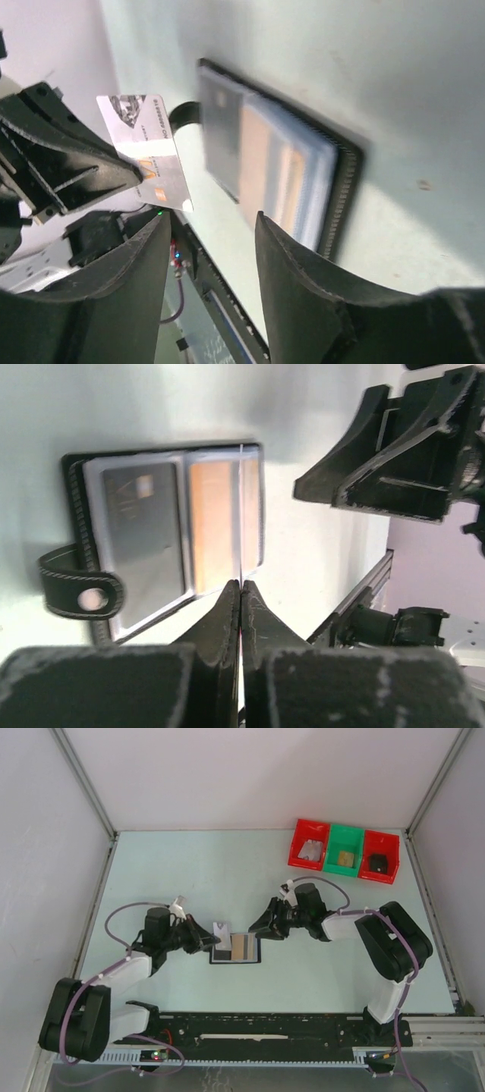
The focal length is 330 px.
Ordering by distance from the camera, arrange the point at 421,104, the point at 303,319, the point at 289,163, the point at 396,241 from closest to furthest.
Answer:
1. the point at 303,319
2. the point at 421,104
3. the point at 396,241
4. the point at 289,163

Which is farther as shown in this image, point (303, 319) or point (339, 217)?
point (339, 217)

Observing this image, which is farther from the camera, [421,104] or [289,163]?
[289,163]

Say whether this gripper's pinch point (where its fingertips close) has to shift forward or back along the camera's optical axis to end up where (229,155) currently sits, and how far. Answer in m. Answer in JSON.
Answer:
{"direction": "forward", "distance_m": 0.096}

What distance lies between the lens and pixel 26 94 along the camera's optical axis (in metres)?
0.24

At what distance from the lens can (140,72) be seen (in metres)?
0.42

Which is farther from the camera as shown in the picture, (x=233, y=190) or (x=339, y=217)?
(x=233, y=190)

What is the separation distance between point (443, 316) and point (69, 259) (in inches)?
18.97

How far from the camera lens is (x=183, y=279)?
592 millimetres

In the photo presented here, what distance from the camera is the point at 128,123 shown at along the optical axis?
0.20m

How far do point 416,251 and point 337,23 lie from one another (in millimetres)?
96

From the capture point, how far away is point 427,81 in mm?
110

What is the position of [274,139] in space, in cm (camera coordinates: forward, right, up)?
(17.3, 1.6, 2.2)

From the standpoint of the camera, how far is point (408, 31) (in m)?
0.11

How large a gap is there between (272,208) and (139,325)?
123 millimetres

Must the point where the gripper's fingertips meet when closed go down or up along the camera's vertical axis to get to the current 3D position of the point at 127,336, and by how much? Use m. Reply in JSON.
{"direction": "down", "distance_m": 0.020}

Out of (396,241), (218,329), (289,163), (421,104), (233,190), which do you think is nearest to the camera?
(421,104)

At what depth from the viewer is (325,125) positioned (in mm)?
157

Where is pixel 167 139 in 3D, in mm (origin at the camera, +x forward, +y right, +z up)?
(197, -46, 26)

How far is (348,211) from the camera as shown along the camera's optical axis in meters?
0.16

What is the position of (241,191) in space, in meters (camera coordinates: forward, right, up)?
(0.238, -0.001, -0.007)

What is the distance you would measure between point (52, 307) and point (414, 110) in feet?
0.40

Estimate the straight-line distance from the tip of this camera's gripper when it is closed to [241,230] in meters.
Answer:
0.14

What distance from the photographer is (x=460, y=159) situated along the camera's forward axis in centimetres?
11.0

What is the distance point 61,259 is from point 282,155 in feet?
1.30

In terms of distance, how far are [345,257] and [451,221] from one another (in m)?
0.07

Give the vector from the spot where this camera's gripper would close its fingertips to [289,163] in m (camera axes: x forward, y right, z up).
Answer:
(0.018, 0.037, 0.026)
